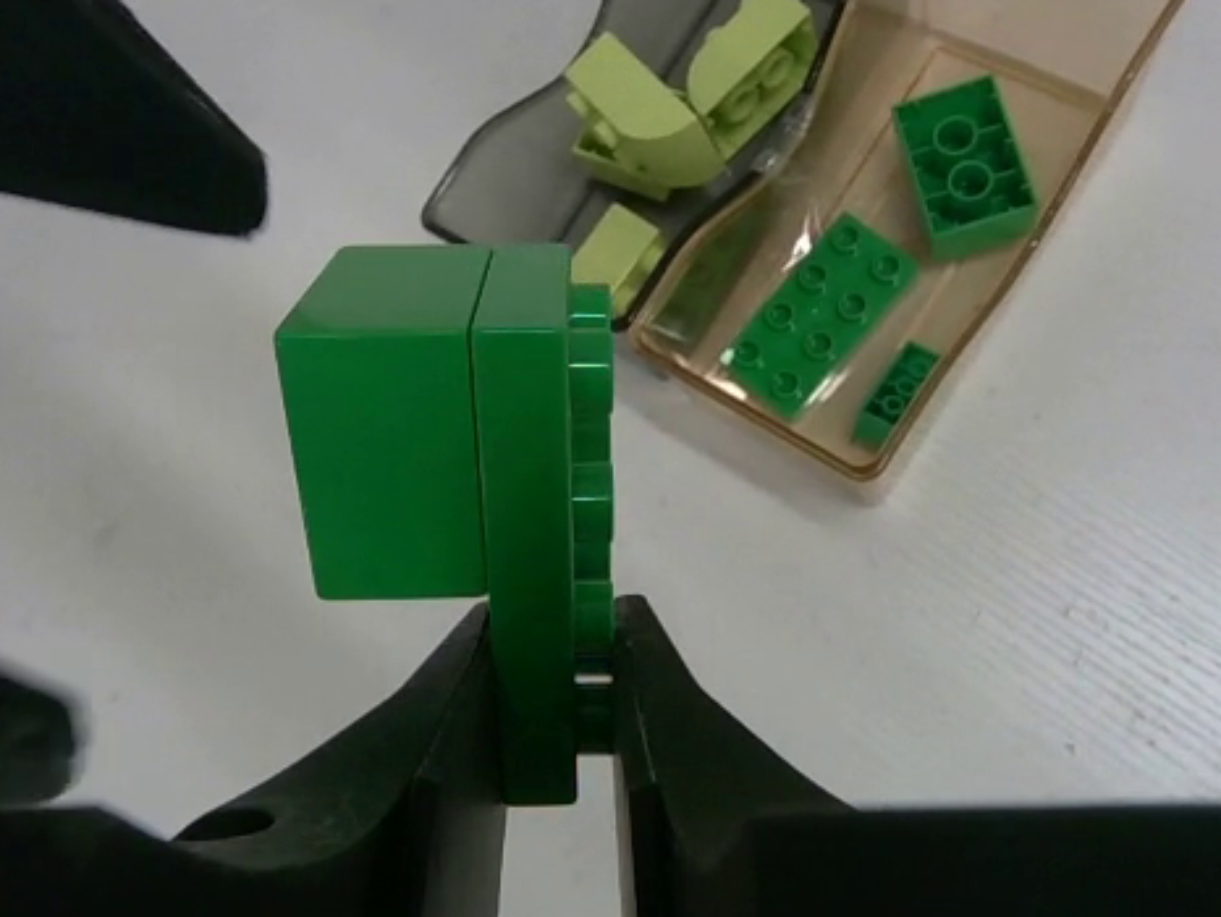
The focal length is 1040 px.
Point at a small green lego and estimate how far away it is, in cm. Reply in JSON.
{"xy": [957, 140], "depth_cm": 32.0}
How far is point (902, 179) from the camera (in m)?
0.338
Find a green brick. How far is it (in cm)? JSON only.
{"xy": [370, 349], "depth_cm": 10.3}
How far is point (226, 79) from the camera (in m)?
0.436
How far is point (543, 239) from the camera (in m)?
0.372
